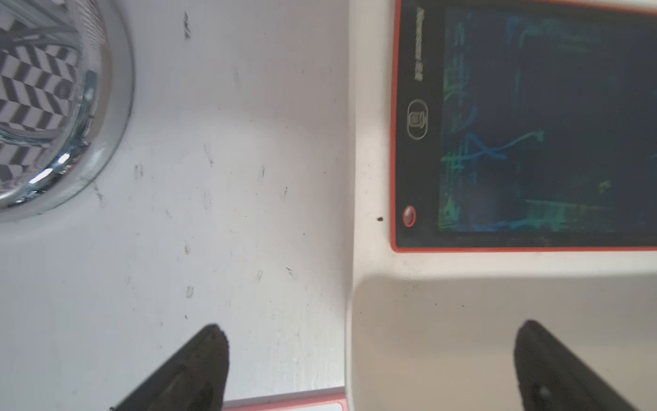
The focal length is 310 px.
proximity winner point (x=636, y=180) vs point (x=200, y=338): Point (x=200, y=338)
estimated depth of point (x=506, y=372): 7.6 inches
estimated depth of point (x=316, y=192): 7.4 inches
